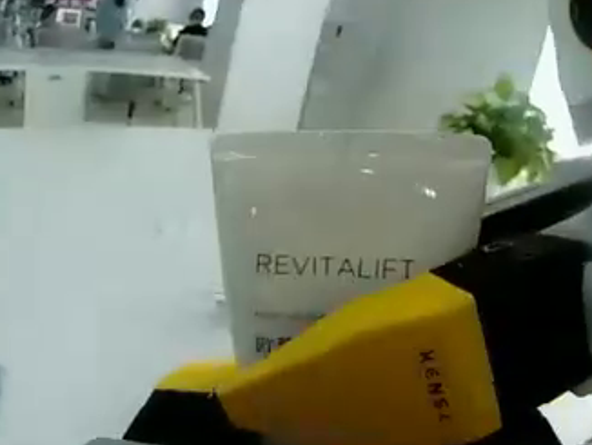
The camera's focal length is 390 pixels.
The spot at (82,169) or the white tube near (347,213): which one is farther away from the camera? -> The spot at (82,169).
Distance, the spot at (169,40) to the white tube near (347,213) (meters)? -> Roughly 4.43 meters in a straight line.
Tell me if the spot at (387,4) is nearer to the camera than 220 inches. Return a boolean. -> True
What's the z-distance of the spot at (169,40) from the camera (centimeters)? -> 377 centimeters or so.
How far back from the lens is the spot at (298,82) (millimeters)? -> Close to 2812 millimeters.
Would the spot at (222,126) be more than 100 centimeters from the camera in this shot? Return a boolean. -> True
